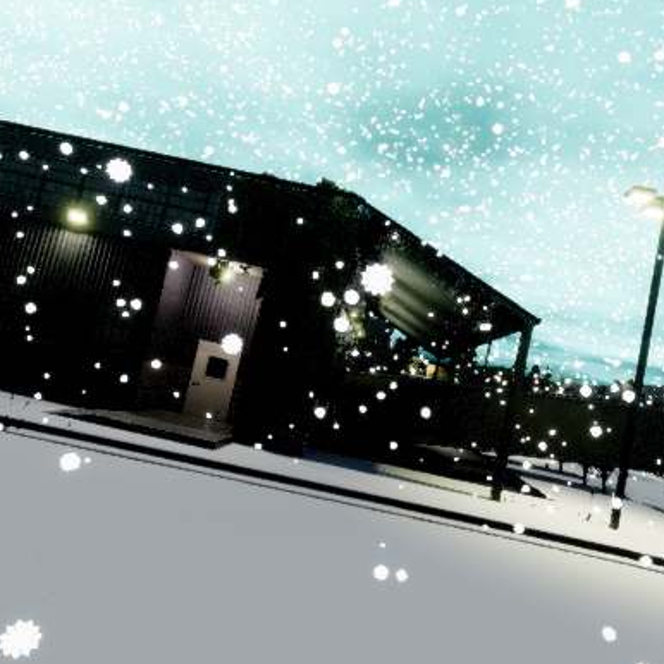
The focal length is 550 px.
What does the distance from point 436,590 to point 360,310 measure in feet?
80.7

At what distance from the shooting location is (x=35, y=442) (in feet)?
40.5

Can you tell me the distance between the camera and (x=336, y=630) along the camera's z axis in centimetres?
619

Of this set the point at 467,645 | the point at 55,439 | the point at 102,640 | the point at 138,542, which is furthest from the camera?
the point at 55,439

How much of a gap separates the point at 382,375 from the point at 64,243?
43.4 ft

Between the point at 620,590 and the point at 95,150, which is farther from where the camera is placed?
the point at 95,150

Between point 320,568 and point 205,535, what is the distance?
184cm

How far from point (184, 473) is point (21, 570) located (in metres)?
6.06

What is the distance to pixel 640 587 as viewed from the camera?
10442mm

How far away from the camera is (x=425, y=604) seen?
743 cm

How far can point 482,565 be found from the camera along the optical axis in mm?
9840

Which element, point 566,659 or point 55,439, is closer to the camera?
point 566,659

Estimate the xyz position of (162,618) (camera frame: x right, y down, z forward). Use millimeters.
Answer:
(-1691, 2905, 5740)

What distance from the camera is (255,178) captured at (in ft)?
55.1

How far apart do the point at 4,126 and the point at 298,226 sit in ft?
31.4

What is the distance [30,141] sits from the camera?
1763 cm

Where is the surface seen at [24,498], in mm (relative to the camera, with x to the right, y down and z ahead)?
(-4554, 2486, 8628)

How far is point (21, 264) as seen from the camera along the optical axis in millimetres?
17274

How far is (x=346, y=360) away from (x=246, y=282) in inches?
456

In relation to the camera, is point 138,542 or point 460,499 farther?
point 460,499

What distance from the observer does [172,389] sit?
18575 millimetres

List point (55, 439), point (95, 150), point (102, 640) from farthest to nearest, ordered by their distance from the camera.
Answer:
point (95, 150), point (55, 439), point (102, 640)

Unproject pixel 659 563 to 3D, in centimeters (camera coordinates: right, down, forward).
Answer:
(773, 544, 1240)
